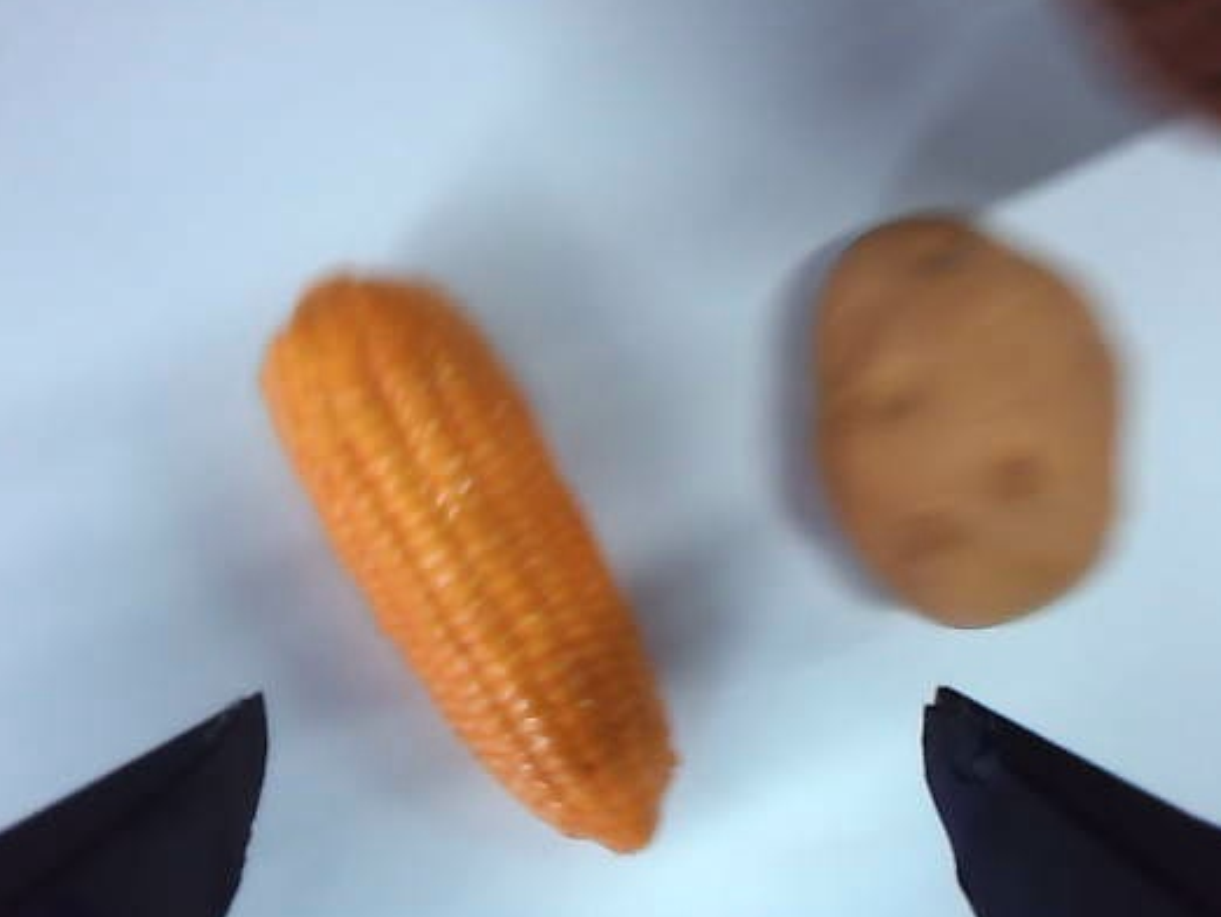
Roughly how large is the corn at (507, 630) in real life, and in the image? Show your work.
Real size ≈ 13.5 cm
Endpoints: (332, 278), (617, 850)
Size in the image = √((617 − 332)² + (850 − 278)²) = 639 px
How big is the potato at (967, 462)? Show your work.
Real size ≈ 8.8 cm
Endpoints: (967, 225), (967, 625)
Size in the image = 625 − 225 = 400 px
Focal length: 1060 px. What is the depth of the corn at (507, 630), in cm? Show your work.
Depth = focal length × real size / size in the image = 1060 × 13.5 / 639 = 22.4 cm
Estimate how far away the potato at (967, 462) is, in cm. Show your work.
Depth = focal length × real size / size in the image = 1060 × 8.8 / 400 = 23.3 cm
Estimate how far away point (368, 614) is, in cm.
26.4
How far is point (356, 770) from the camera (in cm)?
26.0
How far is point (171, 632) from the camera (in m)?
0.260
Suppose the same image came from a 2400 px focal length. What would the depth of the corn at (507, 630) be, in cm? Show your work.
Depth = focal length × real size / size in the image = 2400 × 13.5 / 639 = 50.7 cm
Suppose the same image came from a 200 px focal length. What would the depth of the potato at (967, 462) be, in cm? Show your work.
Depth = focal length × real size / size in the image = 200 × 8.8 / 400 = 4.4 cm
